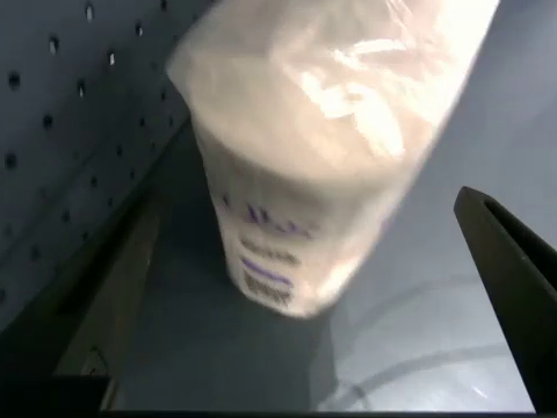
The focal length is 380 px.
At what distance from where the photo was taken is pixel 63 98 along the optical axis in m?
0.203

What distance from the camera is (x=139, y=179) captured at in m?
0.279

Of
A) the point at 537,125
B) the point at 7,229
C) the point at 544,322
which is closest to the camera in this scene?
the point at 544,322

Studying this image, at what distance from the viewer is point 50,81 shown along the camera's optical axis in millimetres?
193

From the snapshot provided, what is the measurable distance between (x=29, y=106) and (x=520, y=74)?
0.363 metres

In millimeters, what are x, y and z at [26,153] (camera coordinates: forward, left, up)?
(195, 132, 29)

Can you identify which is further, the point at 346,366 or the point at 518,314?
the point at 346,366

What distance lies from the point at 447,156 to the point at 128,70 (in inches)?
9.23

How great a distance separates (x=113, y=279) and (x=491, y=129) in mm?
302

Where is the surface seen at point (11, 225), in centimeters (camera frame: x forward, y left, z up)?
(20.0, 14.4, -0.9)

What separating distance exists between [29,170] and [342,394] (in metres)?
0.215

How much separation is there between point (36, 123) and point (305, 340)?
0.636 ft

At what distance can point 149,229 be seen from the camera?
0.115 metres

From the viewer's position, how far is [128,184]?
0.883 feet

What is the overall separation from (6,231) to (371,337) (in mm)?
216

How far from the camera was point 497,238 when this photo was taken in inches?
3.95

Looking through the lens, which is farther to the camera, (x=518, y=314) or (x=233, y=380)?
(x=233, y=380)

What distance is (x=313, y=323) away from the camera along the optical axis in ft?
0.771

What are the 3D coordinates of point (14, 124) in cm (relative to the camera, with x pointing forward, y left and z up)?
(18.4, 13.0, 4.2)

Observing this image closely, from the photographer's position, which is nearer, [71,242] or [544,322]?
[544,322]

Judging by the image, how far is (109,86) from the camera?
22.8cm

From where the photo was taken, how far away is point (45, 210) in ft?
0.711

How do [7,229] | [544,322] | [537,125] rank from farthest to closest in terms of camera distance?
[537,125]
[7,229]
[544,322]
